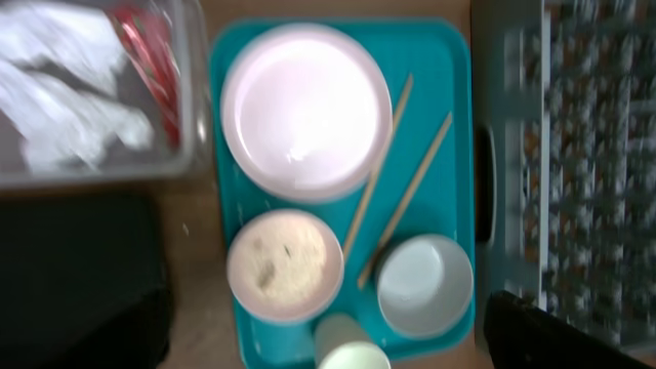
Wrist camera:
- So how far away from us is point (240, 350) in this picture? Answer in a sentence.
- The distance between the lens and point (240, 350) is 38.2 cm.
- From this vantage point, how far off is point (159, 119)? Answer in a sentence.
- The depth at point (159, 119) is 33.6 cm.
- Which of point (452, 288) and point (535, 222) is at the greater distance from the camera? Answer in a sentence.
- Of point (452, 288) and point (535, 222), the more distant from the viewpoint is point (452, 288).
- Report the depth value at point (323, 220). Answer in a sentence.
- The camera sees point (323, 220) at a depth of 39.3 cm.
